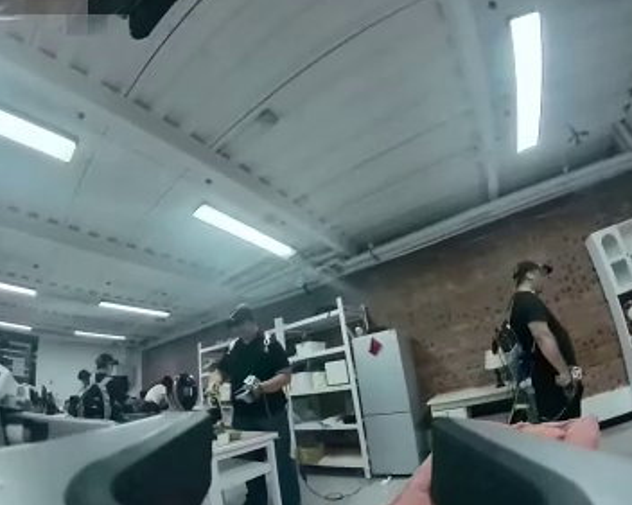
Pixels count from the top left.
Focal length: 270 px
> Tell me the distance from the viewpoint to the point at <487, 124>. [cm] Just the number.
177.3
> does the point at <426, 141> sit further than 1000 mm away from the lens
Yep
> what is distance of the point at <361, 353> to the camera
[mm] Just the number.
2606
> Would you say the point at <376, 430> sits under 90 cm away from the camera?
Nope
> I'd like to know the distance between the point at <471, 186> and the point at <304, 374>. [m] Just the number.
2.796
